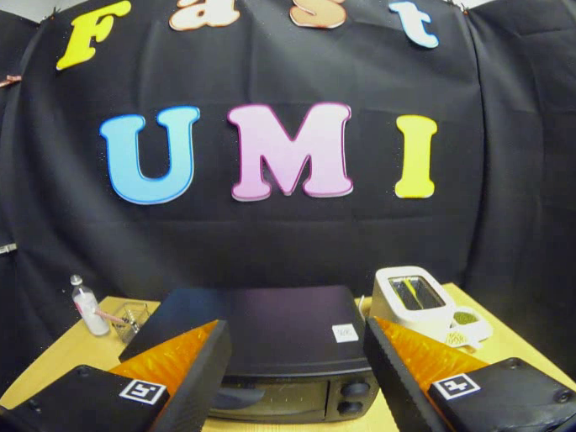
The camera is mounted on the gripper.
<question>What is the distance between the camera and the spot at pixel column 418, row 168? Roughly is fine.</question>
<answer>87 centimetres.</answer>
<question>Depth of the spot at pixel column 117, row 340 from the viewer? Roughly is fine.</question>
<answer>50 centimetres.</answer>
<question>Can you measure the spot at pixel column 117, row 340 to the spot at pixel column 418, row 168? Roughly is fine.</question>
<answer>108 centimetres.</answer>
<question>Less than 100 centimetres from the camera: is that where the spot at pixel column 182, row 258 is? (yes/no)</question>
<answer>Yes.</answer>
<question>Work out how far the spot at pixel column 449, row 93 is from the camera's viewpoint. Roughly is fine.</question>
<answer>85 centimetres.</answer>
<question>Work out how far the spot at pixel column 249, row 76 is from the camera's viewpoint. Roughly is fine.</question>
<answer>75 centimetres.</answer>
